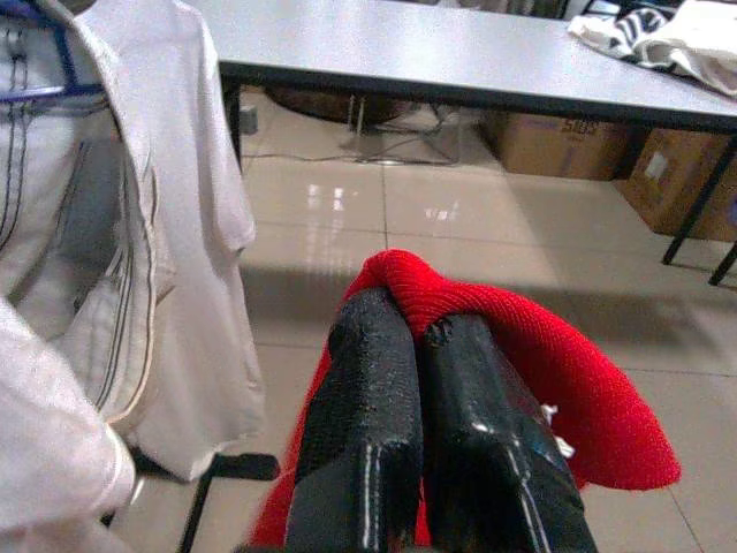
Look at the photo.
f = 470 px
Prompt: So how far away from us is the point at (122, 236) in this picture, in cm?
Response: 33.2 centimetres.

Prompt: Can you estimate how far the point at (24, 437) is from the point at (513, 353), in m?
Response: 0.205 metres.

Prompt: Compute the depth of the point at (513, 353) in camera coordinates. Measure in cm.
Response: 8.1 centimetres.

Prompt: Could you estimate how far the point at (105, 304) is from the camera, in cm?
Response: 34.5 centimetres.

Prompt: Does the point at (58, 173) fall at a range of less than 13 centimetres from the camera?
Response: No.

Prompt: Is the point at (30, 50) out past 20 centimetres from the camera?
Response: Yes.

